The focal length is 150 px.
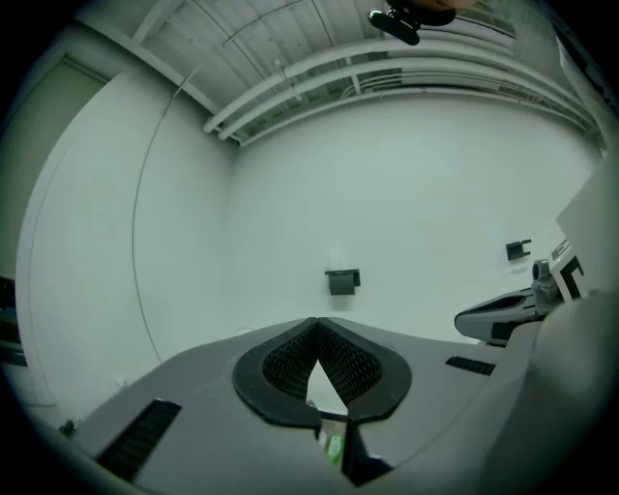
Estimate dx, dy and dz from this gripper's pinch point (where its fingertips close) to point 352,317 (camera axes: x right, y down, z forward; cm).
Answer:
(22.9, 35.2, 65.7)

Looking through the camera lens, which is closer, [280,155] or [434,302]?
[434,302]

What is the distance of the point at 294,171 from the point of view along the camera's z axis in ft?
3.501

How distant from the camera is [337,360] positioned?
0.266ft

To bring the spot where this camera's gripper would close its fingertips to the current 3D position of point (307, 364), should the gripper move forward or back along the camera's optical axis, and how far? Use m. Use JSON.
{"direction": "back", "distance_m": 0.020}

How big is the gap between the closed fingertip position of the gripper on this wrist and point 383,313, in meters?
0.783

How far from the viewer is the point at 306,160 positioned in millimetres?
1047

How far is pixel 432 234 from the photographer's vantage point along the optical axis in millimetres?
674

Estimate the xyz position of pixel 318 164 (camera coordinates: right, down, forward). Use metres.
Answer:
(0.058, -0.607, 0.999)

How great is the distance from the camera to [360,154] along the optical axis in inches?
35.24

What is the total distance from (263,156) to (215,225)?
31.29 inches

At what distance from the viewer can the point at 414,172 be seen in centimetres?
74.6

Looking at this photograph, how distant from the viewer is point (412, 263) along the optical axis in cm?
69.8

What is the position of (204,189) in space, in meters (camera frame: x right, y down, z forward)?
(-0.931, -0.506, 1.069)

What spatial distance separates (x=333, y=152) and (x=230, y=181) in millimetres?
1076

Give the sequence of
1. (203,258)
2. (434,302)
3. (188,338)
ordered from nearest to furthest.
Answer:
(434,302), (188,338), (203,258)

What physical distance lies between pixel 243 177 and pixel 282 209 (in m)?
0.661

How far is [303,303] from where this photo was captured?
2.893ft

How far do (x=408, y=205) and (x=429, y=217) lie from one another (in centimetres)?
14.0

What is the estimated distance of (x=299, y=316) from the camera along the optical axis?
0.877m

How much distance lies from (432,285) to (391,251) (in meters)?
0.300

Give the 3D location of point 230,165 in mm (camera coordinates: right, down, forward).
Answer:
(-874, -884, 1361)

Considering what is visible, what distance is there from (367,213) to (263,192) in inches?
32.73

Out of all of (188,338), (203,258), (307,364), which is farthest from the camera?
(203,258)

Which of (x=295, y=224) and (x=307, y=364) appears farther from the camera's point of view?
(x=295, y=224)

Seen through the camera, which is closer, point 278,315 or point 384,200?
point 384,200

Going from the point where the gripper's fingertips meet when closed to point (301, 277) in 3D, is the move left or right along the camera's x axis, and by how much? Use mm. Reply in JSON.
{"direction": "left", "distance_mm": 68}
